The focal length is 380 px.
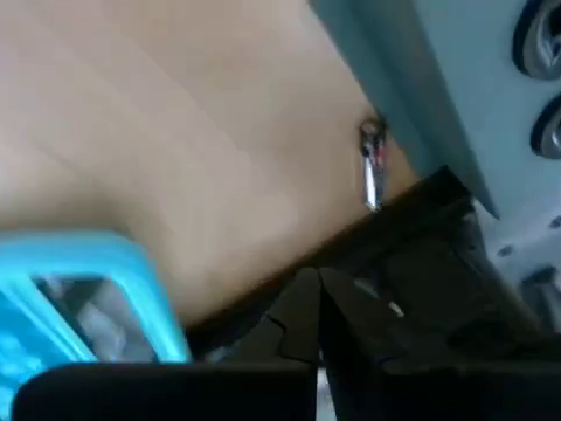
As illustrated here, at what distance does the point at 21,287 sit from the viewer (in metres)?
0.13

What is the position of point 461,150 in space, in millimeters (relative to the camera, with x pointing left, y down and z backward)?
(-60, -20, -126)

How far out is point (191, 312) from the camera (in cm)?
21.1

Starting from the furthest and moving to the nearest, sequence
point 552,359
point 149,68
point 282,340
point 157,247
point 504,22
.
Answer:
1. point 157,247
2. point 552,359
3. point 149,68
4. point 504,22
5. point 282,340

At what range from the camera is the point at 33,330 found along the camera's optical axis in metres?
0.15

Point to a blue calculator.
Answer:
(34, 305)

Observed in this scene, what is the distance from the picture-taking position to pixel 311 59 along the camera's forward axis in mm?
126

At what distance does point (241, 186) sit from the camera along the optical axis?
0.514 ft

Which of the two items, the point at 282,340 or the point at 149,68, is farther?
the point at 149,68

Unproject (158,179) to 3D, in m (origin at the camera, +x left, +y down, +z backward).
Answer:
(0.046, -0.012, -0.142)

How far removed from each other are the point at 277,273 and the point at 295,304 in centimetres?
13.1

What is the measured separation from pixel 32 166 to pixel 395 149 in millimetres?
139

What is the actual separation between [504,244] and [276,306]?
0.566 feet

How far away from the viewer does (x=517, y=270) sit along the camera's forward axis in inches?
8.93

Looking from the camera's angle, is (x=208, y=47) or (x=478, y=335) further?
(x=478, y=335)

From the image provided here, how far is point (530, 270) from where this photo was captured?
0.762 feet

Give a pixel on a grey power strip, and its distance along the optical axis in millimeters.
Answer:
(513,105), 110 millimeters

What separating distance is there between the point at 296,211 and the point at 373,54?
3.06 inches

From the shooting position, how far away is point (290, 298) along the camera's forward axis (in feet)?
0.26
